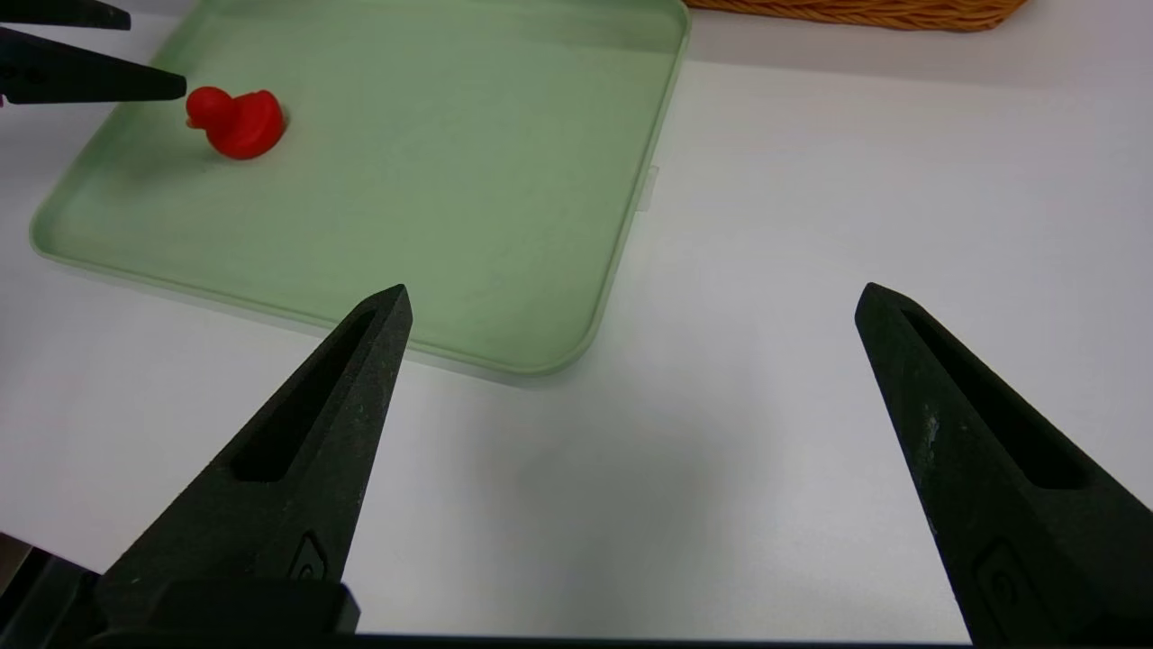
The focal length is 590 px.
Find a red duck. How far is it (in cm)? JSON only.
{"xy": [241, 120], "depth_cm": 36.4}
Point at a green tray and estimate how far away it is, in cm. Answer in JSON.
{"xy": [446, 183], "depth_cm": 34.2}
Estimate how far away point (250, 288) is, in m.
0.333
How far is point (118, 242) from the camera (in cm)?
36.5
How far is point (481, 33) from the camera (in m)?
0.392
